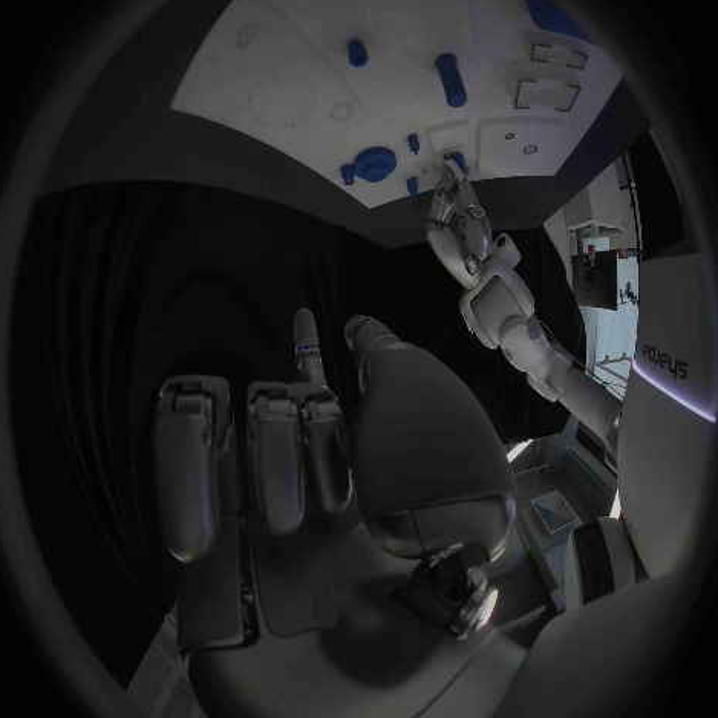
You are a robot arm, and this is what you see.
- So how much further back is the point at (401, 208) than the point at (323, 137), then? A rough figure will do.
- 256 mm
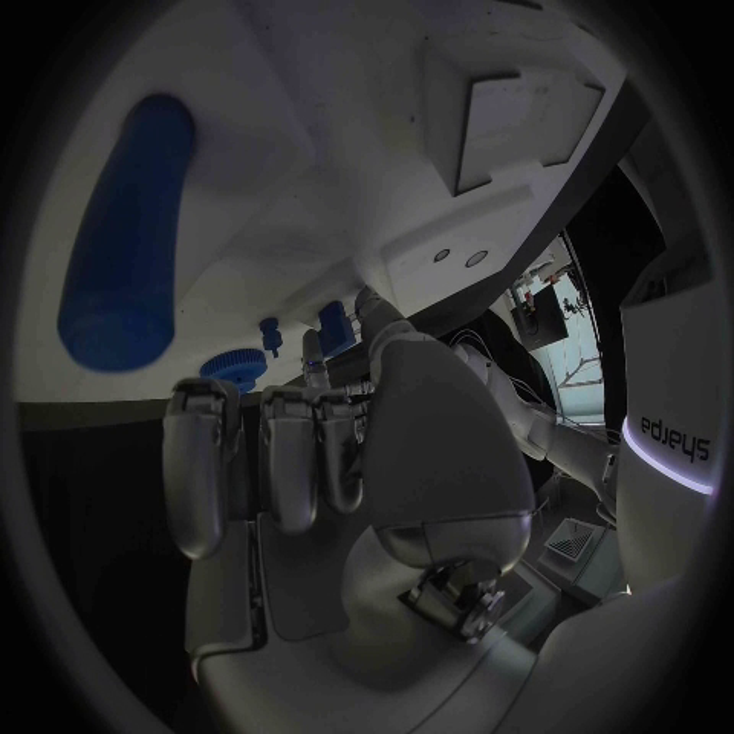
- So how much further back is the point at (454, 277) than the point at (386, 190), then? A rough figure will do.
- 112 mm
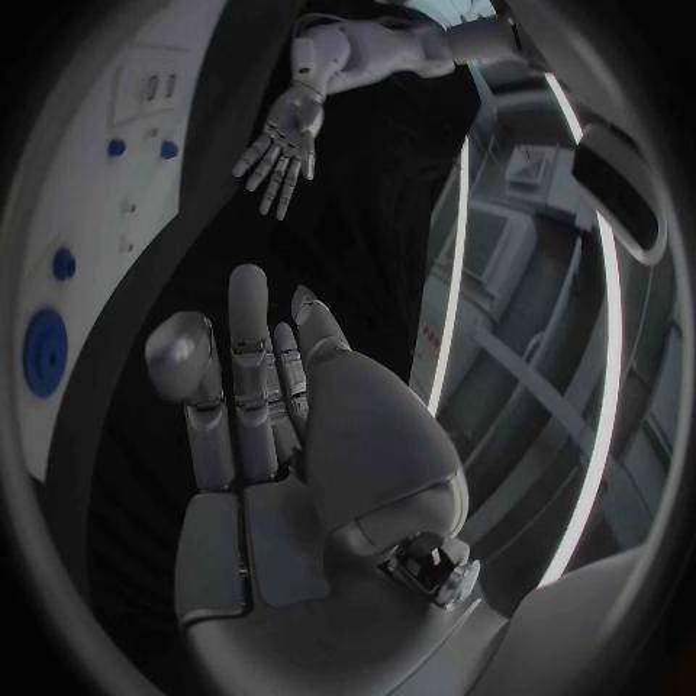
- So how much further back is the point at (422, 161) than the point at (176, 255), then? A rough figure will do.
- 566 mm
